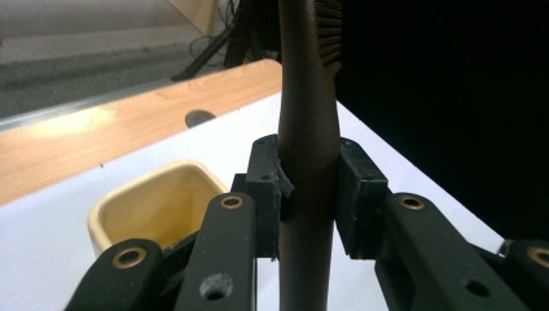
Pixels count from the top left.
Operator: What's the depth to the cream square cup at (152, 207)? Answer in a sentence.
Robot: The distance from the camera to the cream square cup at (152, 207) is 0.215 m.
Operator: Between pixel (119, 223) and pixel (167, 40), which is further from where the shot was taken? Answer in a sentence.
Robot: Between pixel (119, 223) and pixel (167, 40), the one that lies farther from the camera is pixel (167, 40).
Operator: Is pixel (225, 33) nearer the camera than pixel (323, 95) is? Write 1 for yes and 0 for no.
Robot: 0
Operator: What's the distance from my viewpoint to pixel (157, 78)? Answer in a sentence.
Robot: The distance between the lens and pixel (157, 78) is 1.442 m.
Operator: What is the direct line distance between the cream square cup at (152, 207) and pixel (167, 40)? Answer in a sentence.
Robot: Between the cream square cup at (152, 207) and pixel (167, 40), the distance is 1.719 m.
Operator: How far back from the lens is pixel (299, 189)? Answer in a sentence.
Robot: Pixel (299, 189) sits 0.090 m from the camera.
